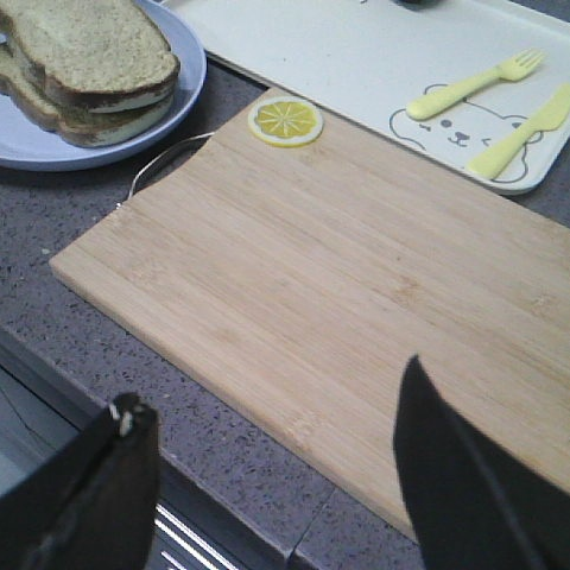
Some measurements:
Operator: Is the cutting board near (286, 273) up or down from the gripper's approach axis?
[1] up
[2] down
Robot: 2
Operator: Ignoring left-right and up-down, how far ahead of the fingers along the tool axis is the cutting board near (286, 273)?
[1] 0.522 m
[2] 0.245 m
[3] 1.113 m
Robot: 2
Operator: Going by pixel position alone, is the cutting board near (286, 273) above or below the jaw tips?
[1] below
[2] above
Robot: 2
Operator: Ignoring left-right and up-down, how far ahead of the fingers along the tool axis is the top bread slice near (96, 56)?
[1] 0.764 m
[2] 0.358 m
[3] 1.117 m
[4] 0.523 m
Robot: 2
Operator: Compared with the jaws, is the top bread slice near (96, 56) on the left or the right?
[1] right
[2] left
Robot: 2
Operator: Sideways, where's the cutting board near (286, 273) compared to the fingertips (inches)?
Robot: 0.4 in to the right
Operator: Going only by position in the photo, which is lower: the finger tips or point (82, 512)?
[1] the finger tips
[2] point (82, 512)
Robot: 2
